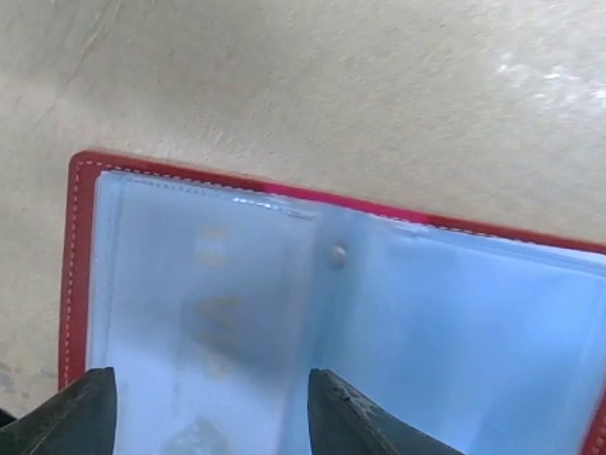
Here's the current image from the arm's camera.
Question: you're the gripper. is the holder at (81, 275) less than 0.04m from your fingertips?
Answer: No

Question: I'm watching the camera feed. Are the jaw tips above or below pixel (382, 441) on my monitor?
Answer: Above

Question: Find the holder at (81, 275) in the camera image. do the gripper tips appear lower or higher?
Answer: Lower

